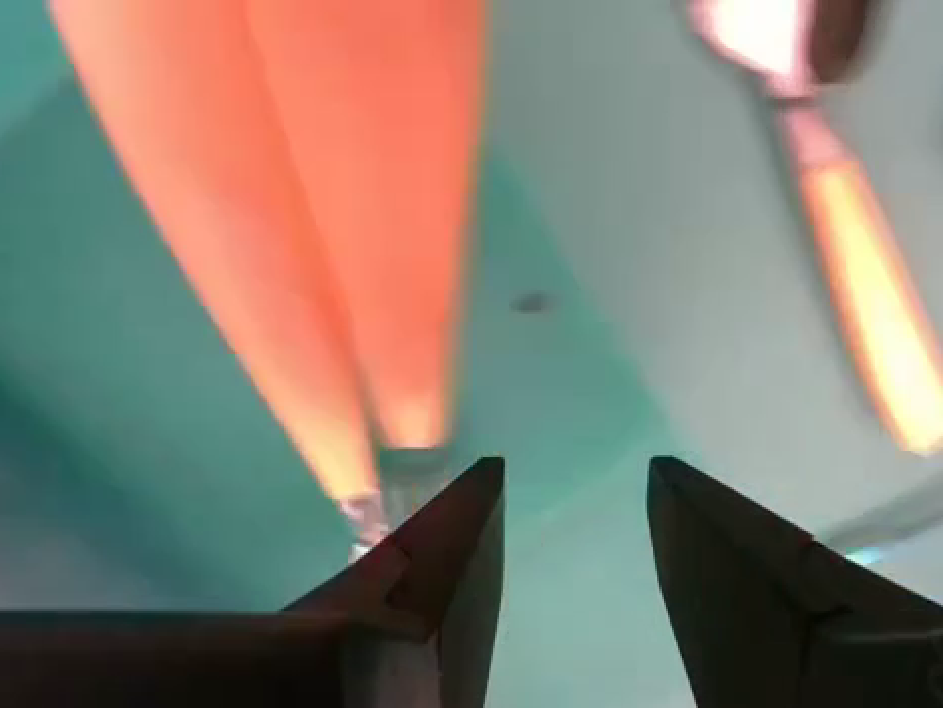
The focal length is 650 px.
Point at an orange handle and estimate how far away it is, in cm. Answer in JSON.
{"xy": [899, 361], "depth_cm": 19.7}
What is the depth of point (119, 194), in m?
0.139
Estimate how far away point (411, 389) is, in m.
0.167
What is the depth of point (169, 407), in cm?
17.2
